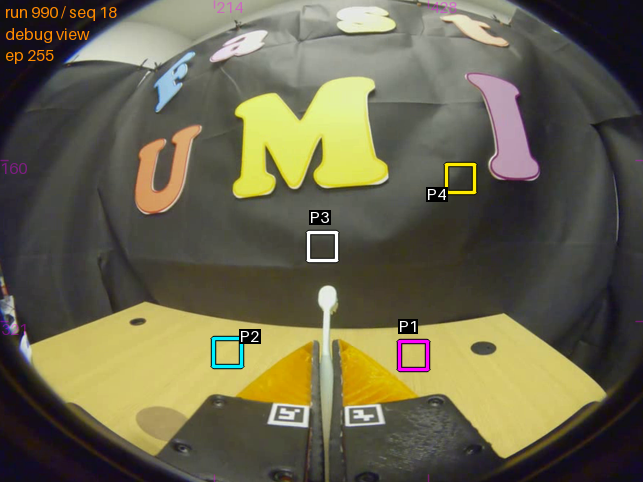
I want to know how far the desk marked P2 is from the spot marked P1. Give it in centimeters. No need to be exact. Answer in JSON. {"result_cm": 37}
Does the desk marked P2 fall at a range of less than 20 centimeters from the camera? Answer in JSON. {"result": false}
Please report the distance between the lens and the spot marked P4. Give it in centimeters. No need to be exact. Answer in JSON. {"result_cm": 39}
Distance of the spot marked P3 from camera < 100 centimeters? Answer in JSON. {"result": true}
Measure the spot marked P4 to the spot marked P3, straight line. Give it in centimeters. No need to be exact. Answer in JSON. {"result_cm": 33}
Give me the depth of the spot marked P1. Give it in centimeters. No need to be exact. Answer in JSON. {"result_cm": 36}
